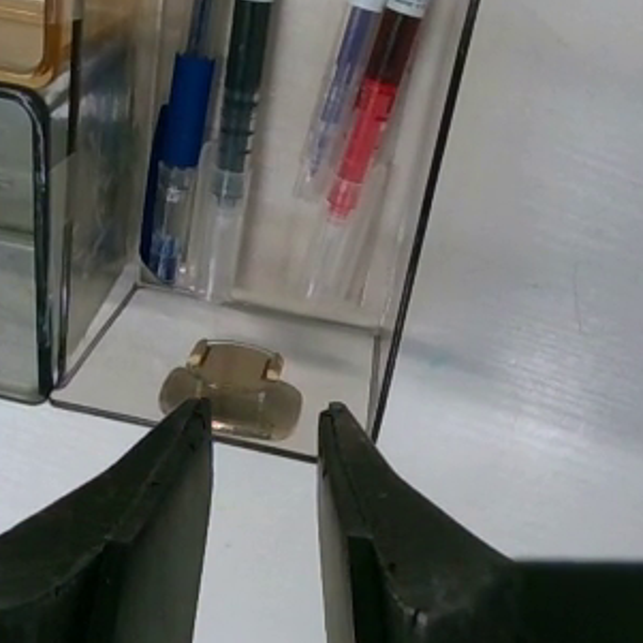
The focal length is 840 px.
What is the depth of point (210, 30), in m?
0.215
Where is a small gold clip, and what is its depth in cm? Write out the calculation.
Location: (236, 377)
Edge pixels: (172, 373), (301, 405)
Size in pixels = √((301 - 172)² + (405 - 373)²) = 133 px
Real size ≈ 3.6 cm
Distance = focal length × real size / size in pixels = 840 × 3.6 / 133 = 22.7 cm
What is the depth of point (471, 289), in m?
0.243
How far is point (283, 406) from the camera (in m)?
0.226
